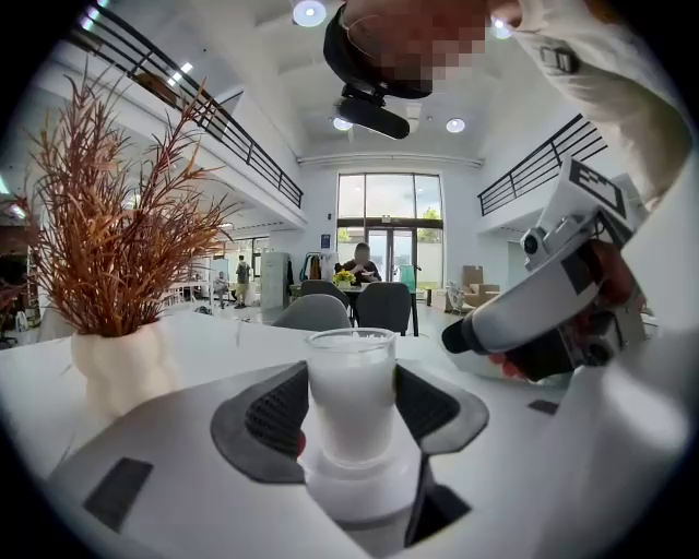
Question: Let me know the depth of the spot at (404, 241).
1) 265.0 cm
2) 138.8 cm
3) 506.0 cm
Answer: 3)

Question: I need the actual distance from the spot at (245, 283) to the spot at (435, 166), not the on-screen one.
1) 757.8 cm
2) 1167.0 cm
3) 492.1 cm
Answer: 1)

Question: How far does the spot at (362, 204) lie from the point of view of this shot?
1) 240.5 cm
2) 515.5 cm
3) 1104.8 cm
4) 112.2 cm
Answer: 2)

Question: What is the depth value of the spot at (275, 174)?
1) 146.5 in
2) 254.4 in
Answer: 1)

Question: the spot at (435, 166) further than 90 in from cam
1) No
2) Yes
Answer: 2)

